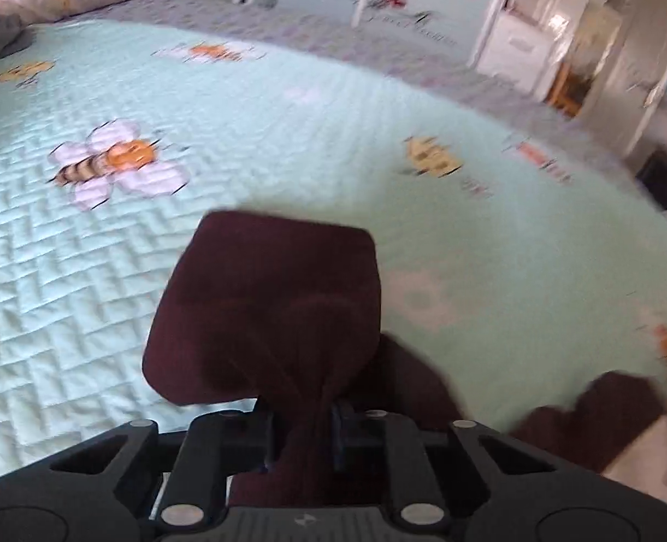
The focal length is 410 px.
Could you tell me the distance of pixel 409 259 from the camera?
293 millimetres

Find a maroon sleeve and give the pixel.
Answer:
(266, 305)

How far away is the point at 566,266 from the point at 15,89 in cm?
67.7

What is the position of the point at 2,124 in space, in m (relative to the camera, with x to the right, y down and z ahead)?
(-0.338, -0.162, 0.300)

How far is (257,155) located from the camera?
34.7cm

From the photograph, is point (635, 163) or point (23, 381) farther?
point (635, 163)

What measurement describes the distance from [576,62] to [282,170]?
138.40 inches

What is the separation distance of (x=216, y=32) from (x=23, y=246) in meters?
0.734

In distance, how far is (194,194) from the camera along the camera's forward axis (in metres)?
0.281

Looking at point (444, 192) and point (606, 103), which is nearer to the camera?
point (444, 192)

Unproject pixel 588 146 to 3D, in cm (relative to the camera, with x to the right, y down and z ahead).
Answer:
(76.7, -38.3, 101.0)

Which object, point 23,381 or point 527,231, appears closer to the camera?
point 23,381

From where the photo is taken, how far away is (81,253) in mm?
211

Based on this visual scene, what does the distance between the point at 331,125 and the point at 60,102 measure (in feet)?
1.031

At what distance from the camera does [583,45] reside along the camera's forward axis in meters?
2.486

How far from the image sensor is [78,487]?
57 mm

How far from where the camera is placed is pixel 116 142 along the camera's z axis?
312mm

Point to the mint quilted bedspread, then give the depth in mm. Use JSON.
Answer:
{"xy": [26, 277], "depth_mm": 187}

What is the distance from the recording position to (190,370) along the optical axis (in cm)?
14.3
